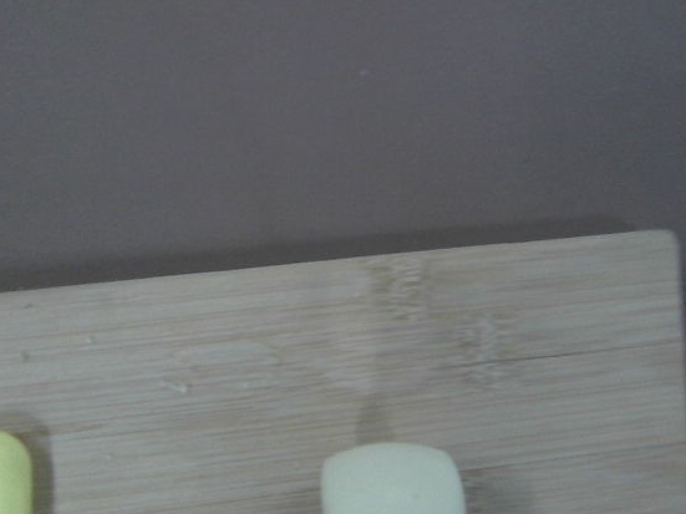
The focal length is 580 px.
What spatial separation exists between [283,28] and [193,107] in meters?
0.038

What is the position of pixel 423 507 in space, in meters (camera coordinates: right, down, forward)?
(0.019, 0.060, 0.140)

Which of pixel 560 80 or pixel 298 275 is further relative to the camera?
pixel 560 80

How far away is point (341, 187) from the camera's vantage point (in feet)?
0.605

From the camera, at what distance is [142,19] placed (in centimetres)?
18.0

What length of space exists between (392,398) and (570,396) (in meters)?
0.054

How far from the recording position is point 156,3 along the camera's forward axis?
180 mm

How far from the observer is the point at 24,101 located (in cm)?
17.8

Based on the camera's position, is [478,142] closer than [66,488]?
No

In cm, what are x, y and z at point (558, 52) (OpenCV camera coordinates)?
(7.1, -6.7, 18.9)

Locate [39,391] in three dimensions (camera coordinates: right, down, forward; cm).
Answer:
(-8.5, 3.8, 16.3)

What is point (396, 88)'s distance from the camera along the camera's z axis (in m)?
0.186

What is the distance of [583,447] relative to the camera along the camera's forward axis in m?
0.175

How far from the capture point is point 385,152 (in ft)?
0.609

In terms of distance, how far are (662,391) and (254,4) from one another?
0.573 feet

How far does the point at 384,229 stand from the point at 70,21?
117 mm

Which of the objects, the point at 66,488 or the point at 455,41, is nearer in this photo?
the point at 66,488

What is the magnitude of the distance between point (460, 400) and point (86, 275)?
0.119 meters

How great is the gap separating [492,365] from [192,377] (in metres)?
0.087

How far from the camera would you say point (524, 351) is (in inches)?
6.82

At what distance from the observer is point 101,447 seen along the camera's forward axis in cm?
16.4
